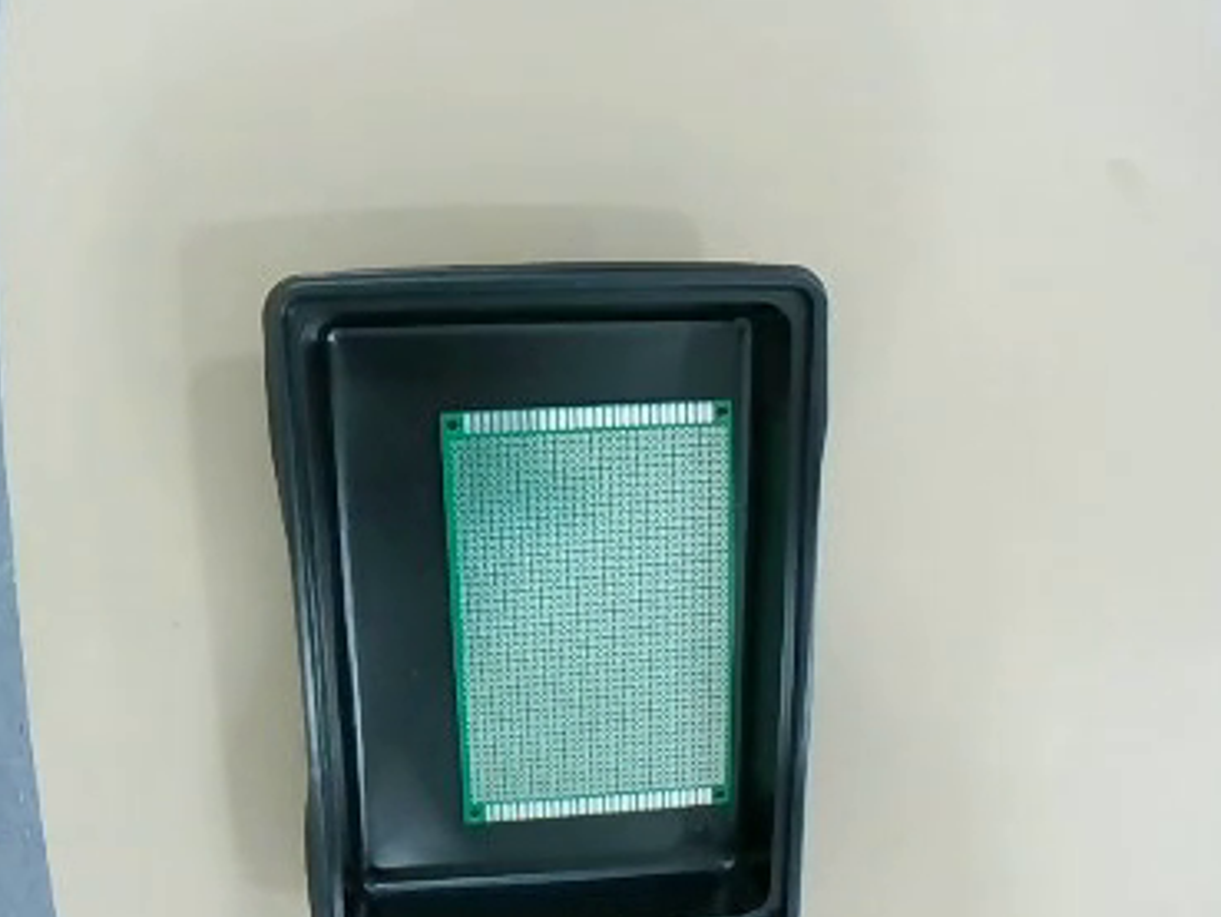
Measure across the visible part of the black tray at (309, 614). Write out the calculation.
True size ≈ 13.1 cm
Edge pixels: (298, 625), (811, 603)
Apparent size = √((811 - 298)² + (625 - 603)²) = 513 px
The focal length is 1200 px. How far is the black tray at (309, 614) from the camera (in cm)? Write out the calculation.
Distance = focal length · true size / apparent size = 1200 · 13.1 / 513 = 30.6 cm
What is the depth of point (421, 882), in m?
0.35
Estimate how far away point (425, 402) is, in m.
0.31
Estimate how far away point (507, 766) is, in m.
0.34
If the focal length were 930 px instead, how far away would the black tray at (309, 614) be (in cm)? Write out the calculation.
Distance = focal length · true size / apparent size = 930 · 13.1 / 513 = 23.7 cm
